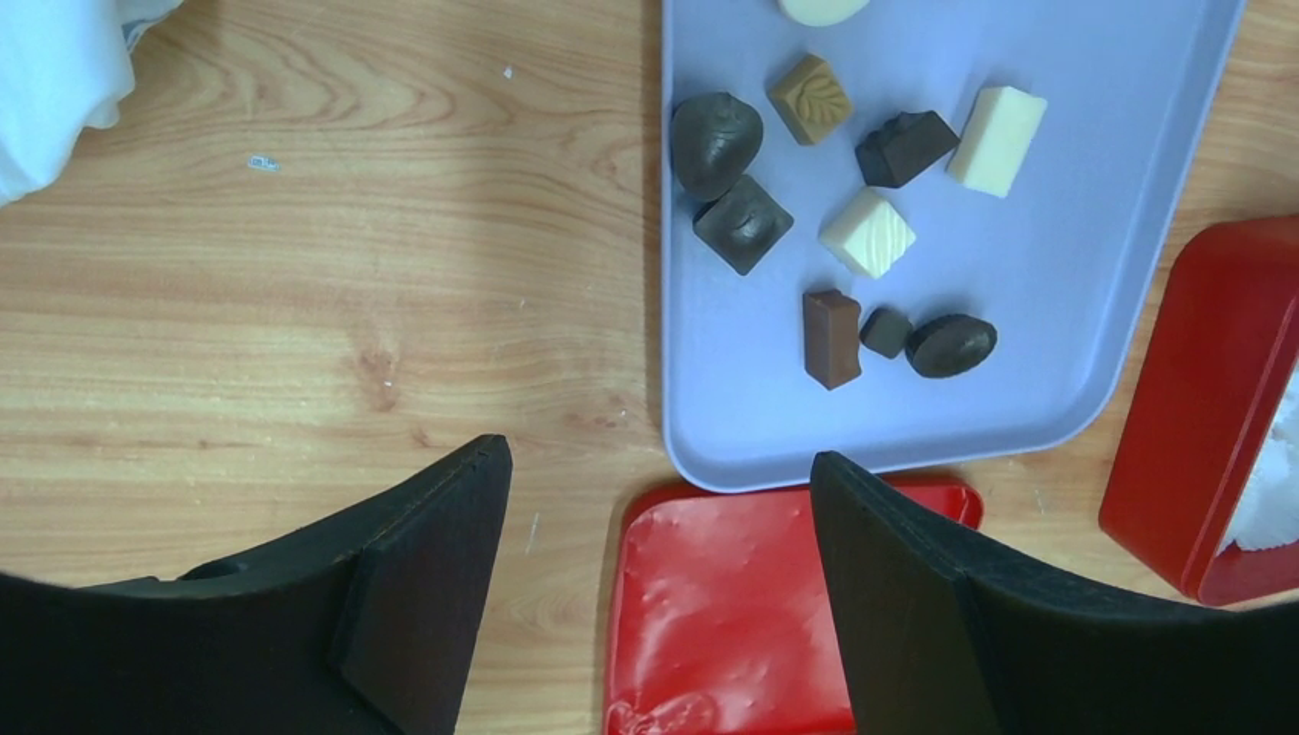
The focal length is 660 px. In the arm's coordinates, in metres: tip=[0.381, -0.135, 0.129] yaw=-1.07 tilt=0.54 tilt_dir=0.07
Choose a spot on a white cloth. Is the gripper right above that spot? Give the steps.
White cloth: pixel (69, 39)
Going straight down, the gripper lands at: (590, 309)
Error right in the image ≈ -0.121 m
Error up in the image ≈ 0.085 m
Image right, in the arm's axes = (cos(yaw), sin(yaw)) = (cos(-1.07), sin(-1.07)) = (0.480, -0.877)
Image up, in the arm's axes = (-sin(yaw), cos(yaw)) = (0.877, 0.480)
Move = error right × image right + error up × image up = -0.121 × (0.480, -0.877) + 0.085 × (0.877, 0.480) = (0.016, 0.147) m
Goal = tip + move = (0.381, -0.135) + (0.016, 0.147) = (0.397, 0.012) m
Length of the move = √(0.016² + 0.147²) = 0.148 m
Lined up (within 0.02 m)? 0.148 ≥ 0.02, so no
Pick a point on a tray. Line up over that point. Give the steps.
Tray: pixel (1039, 259)
Going straight down, the gripper lands at: (590, 309)
Error right in the image ≈ 0.196 m
Error up in the image ≈ 0.014 m
Image right, in the arm's axes = (cos(yaw), sin(yaw)) = (cos(-1.07), sin(-1.07)) = (0.480, -0.877)
Image up, in the arm's axes = (-sin(yaw), cos(yaw)) = (0.877, 0.480)
Move = error right × image right + error up × image up = 0.196 × (0.480, -0.877) + 0.014 × (0.877, 0.480) = (0.106, -0.165) m
Goal = tip + move = (0.381, -0.135) + (0.106, -0.165) = (0.487, -0.300) m
Length of the move = √(0.106² + (-0.165)²) = 0.196 m
Already lined up (within 0.02 m)? 0.196 ≥ 0.02, so no
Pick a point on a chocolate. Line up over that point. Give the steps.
Chocolate: pixel (832, 313)
Going straight down, the gripper lands at: (590, 309)
Error right in the image ≈ 0.089 m
Error up in the image ≈ 0.000 m
Image right, in the arm's axes = (cos(yaw), sin(yaw)) = (cos(-1.07), sin(-1.07)) = (0.480, -0.877)
Image up, in the arm's axes = (-sin(yaw), cos(yaw)) = (0.877, 0.480)
Move = error right × image right + error up × image up = 0.089 × (0.480, -0.877) + 0.000 × (0.877, 0.480) = (0.043, -0.078) m
Goal = tip + move = (0.381, -0.135) + (0.043, -0.078) = (0.424, -0.213) m
Length of the move = √(0.043² + (-0.078)²) = 0.089 m
Already lined up (within 0.02 m)? 0.089 ≥ 0.02, so no
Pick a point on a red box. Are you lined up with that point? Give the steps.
Red box: pixel (1224, 343)
Going straight down, the gripper lands at: (590, 309)
Error right in the image ≈ 0.278 m
Error up in the image ≈ -0.020 m
Image right, in the arm's axes = (cos(yaw), sin(yaw)) = (cos(-1.07), sin(-1.07)) = (0.480, -0.877)
Image up, in the arm's axes = (-sin(yaw), cos(yaw)) = (0.877, 0.480)
Move = error right × image right + error up × image up = 0.278 × (0.480, -0.877) + (-0.020) × (0.877, 0.480) = (0.116, -0.253) m
Goal = tip + move = (0.381, -0.135) + (0.116, -0.253) = (0.497, -0.388) m
Length of the move = √(0.116² + (-0.253)²) = 0.278 m
Lined up (within 0.02 m)? 0.278 ≥ 0.02, so no
